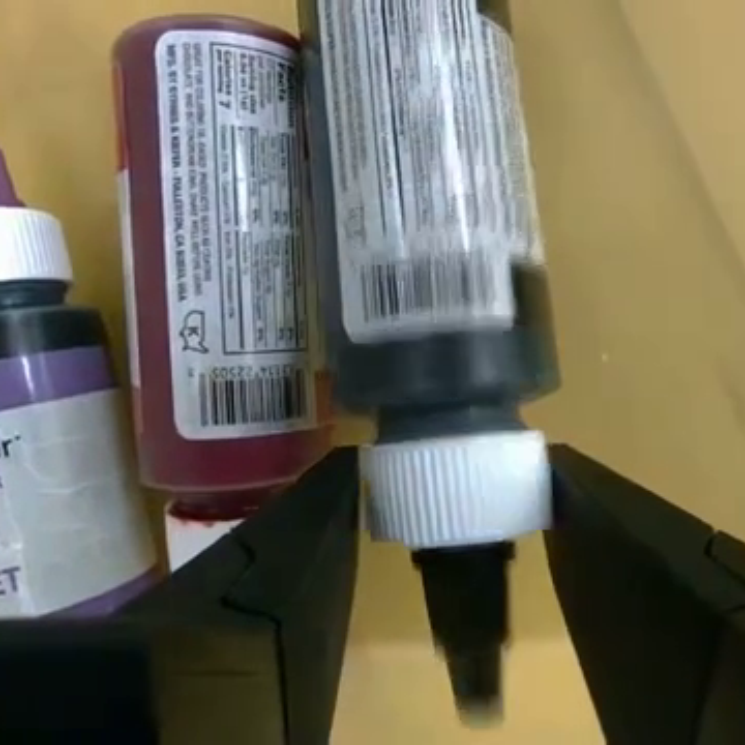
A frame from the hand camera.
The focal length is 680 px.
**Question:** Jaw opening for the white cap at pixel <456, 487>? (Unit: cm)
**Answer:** 1.4 cm

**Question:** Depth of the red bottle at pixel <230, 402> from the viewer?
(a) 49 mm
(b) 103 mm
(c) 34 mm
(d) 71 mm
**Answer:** b

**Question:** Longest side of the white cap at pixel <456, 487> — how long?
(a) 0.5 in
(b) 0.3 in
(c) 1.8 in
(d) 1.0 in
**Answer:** d

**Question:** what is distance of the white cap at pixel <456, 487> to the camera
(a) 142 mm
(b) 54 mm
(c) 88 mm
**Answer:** c

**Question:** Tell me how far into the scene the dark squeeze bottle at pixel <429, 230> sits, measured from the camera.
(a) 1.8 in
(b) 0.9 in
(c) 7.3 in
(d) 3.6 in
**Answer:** d

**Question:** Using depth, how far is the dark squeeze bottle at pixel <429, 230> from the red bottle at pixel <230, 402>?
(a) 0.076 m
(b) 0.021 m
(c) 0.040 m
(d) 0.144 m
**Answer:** c

